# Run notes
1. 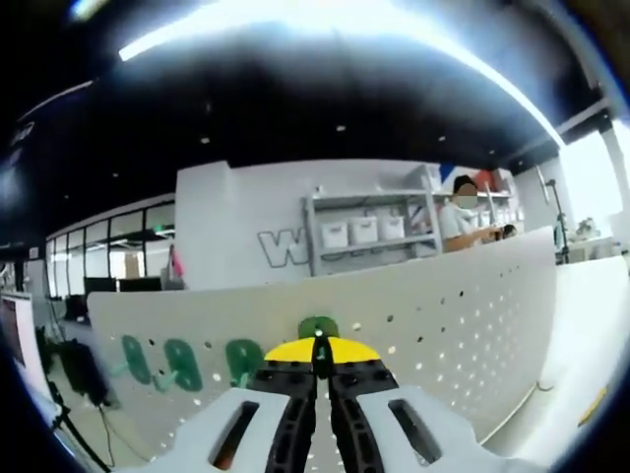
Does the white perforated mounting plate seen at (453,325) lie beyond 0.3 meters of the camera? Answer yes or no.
No
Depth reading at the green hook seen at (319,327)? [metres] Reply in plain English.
The distance from the camera to the green hook seen at (319,327) is 0.12 meters.
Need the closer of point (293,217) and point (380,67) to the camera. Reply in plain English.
Between point (293,217) and point (380,67), the one more in the foreground is point (380,67).
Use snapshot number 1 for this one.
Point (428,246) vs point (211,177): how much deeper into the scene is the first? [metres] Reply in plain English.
The range offset of point (428,246) beyond point (211,177) is 0.36 meters.
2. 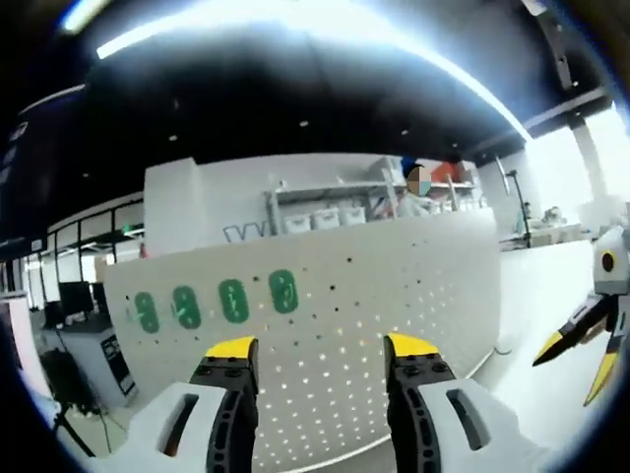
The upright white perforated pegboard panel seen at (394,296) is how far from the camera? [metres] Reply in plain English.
The estimated depth of the upright white perforated pegboard panel seen at (394,296) from the camera is 0.25 meters.
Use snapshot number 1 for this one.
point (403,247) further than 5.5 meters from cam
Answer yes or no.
No
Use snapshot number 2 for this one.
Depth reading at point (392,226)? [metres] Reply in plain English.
Seen from the camera, point (392,226) lies at a depth of 0.26 meters.
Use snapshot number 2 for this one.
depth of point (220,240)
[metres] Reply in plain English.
The camera depth at point (220,240) is 2.43 meters.
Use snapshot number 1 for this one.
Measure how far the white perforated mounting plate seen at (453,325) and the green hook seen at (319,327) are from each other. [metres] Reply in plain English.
The distance from the white perforated mounting plate seen at (453,325) to the green hook seen at (319,327) is 0.12 meters.
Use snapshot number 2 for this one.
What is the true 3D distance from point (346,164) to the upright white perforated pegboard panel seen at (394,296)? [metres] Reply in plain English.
Measured in 3D, the distance from point (346,164) to the upright white perforated pegboard panel seen at (394,296) is 3.09 meters.
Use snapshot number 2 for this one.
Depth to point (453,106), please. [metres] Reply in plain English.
In camera coordinates, point (453,106) has a depth of 2.18 meters.
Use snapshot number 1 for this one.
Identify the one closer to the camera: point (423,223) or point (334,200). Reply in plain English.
For point (423,223) versus point (334,200), closer to the camera is point (334,200).
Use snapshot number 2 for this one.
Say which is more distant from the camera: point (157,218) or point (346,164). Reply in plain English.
Between point (157,218) and point (346,164), the one lying at greater depth is point (346,164).
